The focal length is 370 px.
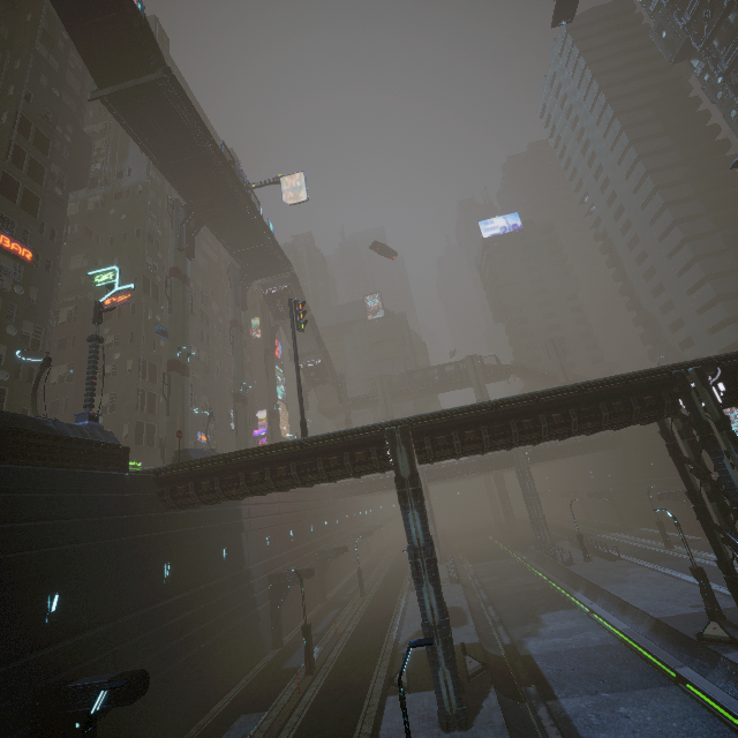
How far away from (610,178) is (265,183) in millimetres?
57430

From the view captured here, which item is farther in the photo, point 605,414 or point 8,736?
point 605,414

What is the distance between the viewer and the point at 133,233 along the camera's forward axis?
3838cm

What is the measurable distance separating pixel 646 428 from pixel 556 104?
6634 cm

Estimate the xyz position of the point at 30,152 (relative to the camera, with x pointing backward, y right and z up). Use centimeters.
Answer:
(-2722, -2496, 1595)

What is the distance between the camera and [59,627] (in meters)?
13.1

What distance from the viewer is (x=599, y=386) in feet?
58.6

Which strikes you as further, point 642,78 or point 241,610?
point 642,78

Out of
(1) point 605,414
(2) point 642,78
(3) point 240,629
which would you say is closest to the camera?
(1) point 605,414

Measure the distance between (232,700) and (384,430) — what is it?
17.0 meters

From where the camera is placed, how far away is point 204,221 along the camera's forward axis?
119ft

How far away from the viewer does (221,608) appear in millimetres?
22125

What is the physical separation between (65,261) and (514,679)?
177 ft

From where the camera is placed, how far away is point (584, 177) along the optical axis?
68500mm

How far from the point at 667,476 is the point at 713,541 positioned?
30.2 metres

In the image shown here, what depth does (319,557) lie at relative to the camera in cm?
3953

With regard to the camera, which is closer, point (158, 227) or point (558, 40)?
point (158, 227)

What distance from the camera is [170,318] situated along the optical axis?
31281 mm

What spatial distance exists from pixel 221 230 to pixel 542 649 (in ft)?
145

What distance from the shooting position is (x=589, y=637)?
22.6 meters

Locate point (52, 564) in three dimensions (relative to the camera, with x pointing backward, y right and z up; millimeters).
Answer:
(-13156, -11286, -6969)

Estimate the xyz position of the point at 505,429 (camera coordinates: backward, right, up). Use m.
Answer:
(-17.08, 6.32, -2.80)

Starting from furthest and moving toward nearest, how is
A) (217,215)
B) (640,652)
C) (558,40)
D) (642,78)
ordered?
(558,40)
(642,78)
(217,215)
(640,652)
